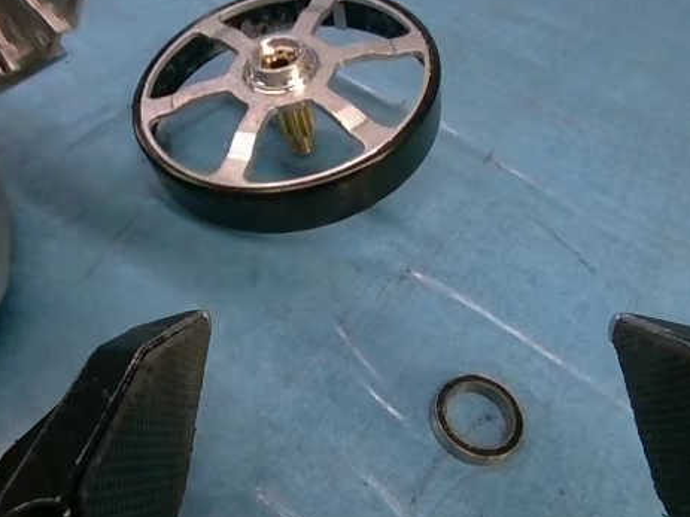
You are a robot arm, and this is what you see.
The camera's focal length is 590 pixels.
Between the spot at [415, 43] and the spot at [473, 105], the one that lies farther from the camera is the spot at [473, 105].
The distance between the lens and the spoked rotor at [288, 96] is 6.1 inches.
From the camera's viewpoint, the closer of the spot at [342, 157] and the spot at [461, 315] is the spot at [461, 315].
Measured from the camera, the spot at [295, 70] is 6.1 inches away.
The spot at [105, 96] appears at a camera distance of 7.3 inches.
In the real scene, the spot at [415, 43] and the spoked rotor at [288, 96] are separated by 1.5 inches, point to point.
